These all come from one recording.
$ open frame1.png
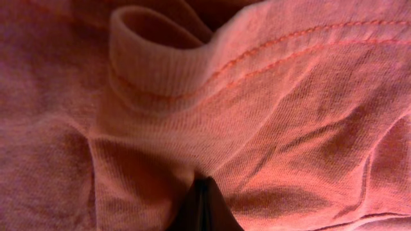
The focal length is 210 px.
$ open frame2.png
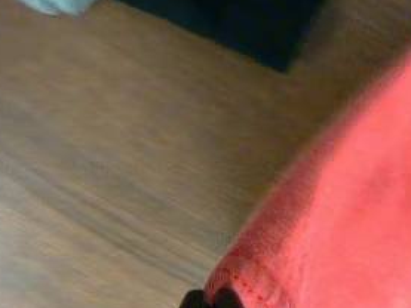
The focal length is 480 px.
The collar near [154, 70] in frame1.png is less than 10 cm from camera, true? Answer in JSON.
{"answer": true}
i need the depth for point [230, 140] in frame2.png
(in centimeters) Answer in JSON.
{"answer_cm": 26.1}
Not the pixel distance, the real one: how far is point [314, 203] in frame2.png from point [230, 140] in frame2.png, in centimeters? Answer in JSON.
{"answer_cm": 5.6}
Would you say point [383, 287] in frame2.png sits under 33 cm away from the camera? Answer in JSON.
{"answer": true}
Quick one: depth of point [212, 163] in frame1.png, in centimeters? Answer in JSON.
{"answer_cm": 9.5}
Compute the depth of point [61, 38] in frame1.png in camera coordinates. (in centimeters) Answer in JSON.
{"answer_cm": 6.7}
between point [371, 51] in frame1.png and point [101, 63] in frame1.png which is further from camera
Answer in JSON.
{"answer": "point [371, 51] in frame1.png"}
